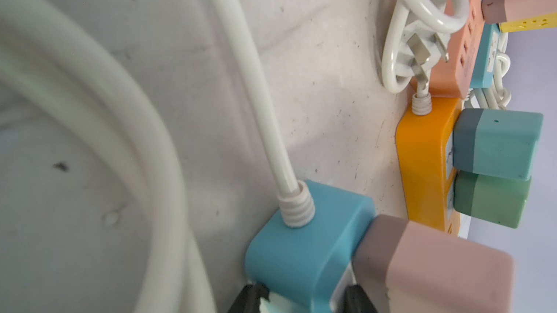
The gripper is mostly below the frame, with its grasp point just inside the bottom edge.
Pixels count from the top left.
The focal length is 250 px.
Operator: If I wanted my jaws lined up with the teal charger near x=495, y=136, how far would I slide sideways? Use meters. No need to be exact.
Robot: It's 0.12 m to the right.
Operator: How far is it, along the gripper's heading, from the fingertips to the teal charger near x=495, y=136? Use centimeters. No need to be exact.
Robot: I'd say 9 cm.
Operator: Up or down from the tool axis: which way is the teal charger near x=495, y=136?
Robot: You'd move up.
